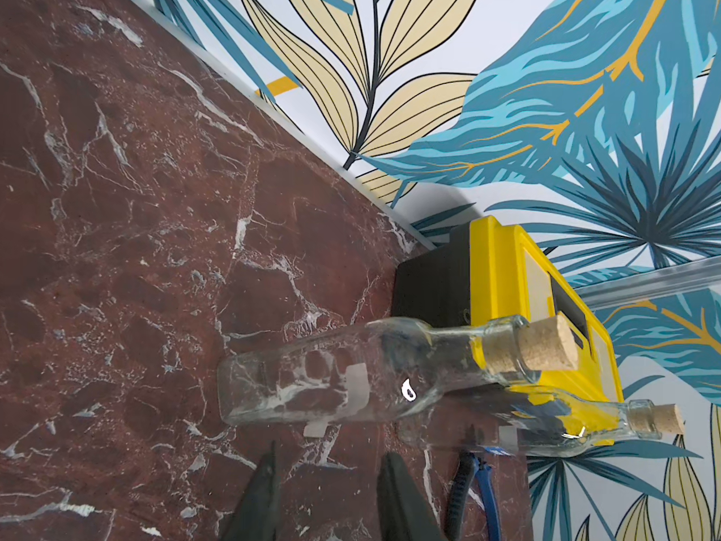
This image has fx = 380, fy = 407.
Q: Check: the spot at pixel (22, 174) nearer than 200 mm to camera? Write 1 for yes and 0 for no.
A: 0
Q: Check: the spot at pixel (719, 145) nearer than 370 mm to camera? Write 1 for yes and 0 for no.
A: 0
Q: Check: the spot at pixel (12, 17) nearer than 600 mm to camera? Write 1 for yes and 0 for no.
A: 1
